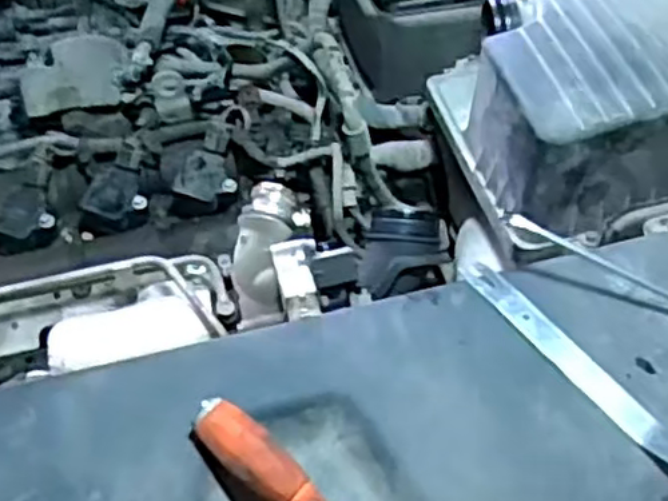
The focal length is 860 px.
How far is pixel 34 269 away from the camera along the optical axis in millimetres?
828

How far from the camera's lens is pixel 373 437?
55.4 centimetres

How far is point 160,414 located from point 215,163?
1.187ft

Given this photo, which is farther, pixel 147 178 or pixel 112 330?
pixel 147 178

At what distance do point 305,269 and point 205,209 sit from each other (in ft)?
0.593

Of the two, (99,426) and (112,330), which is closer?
(99,426)

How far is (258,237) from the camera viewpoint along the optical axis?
75.5 centimetres

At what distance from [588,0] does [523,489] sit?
17.82 inches

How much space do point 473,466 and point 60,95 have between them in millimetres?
550

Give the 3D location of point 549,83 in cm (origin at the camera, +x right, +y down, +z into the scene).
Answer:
(17.6, -13.5, 69.6)

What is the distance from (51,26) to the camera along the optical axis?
103.9cm

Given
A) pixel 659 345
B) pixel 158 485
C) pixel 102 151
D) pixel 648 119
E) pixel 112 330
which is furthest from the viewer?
pixel 102 151

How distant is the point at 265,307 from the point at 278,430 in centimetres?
19.5

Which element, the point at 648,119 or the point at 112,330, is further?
the point at 112,330

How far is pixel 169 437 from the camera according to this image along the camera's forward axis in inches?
21.48

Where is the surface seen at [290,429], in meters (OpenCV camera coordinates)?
(-0.029, 0.119, 0.565)

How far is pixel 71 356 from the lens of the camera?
2.378 ft

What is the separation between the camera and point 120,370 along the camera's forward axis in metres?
0.577

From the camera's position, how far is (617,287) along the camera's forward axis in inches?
24.52

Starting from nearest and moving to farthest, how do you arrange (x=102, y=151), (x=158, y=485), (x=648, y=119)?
(x=158, y=485) < (x=648, y=119) < (x=102, y=151)

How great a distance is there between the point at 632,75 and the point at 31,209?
556 mm

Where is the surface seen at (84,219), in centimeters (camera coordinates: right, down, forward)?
(-24.8, -3.0, 86.9)

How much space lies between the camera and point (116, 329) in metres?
0.765
